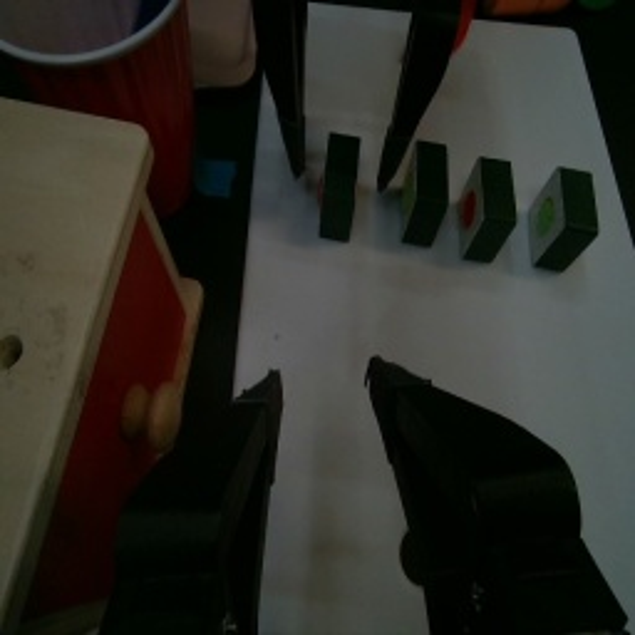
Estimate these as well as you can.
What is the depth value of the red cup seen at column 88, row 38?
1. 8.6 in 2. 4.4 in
1
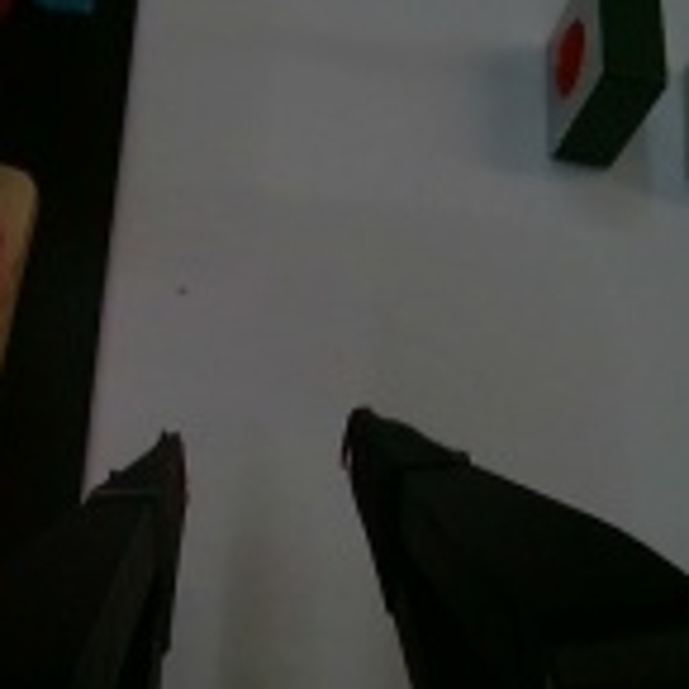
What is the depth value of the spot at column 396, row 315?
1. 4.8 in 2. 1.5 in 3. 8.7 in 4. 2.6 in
3
